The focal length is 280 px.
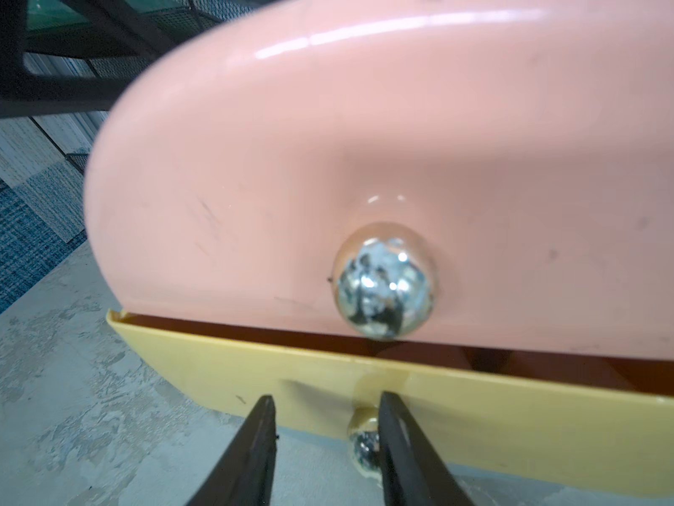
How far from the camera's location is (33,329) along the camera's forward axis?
14.09 inches

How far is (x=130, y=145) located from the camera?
61 mm

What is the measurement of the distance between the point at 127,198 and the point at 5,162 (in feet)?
1.939

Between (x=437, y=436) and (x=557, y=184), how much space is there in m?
0.095

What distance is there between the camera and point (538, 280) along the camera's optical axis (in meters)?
0.063

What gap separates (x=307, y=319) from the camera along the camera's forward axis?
0.085 metres

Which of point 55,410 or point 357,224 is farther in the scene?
point 55,410

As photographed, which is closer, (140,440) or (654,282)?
(654,282)

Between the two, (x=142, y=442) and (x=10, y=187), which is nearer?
(x=142, y=442)

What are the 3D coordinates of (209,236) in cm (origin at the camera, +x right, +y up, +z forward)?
(-3.3, 0.4, 7.1)

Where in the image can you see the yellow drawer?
(235, 377)

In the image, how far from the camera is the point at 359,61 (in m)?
0.046

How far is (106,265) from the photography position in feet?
0.300

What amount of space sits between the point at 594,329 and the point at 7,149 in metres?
0.691

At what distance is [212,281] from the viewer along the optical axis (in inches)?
3.26

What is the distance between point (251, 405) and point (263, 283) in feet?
0.261

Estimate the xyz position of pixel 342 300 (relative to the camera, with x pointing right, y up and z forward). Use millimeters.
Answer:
(1, -9, 59)

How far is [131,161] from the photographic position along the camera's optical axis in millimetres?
63
